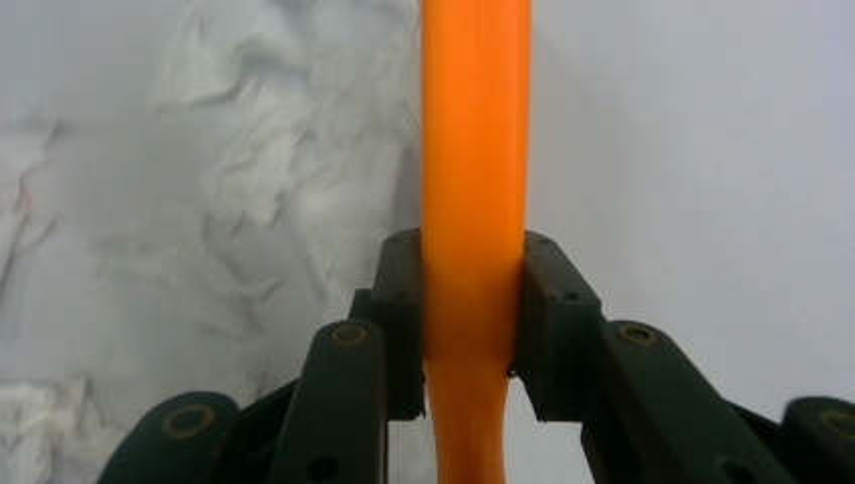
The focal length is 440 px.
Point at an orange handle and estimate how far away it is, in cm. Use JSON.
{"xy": [476, 31], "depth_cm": 8.1}
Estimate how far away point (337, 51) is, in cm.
18.2
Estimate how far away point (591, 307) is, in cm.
7.5
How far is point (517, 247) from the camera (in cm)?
9.1
